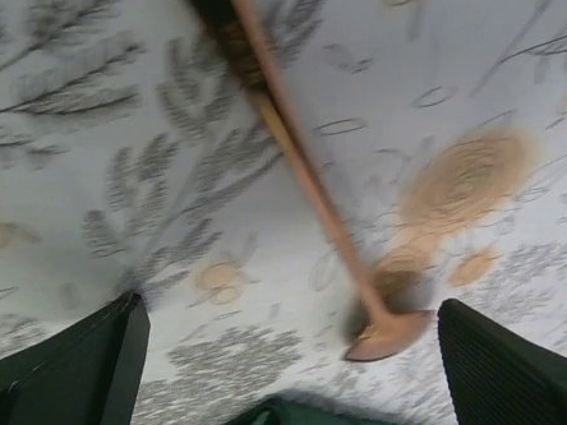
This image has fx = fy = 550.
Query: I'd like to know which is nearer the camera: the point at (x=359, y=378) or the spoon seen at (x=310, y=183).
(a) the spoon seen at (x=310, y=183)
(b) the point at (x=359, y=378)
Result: (a)
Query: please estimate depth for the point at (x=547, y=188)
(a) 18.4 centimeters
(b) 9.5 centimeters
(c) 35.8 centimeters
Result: (a)
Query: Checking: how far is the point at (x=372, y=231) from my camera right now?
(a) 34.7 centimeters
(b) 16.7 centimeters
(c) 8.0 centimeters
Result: (b)
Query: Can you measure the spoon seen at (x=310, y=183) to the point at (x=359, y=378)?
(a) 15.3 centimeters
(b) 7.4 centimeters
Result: (a)
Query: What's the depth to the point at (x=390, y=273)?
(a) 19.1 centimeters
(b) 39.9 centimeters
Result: (a)
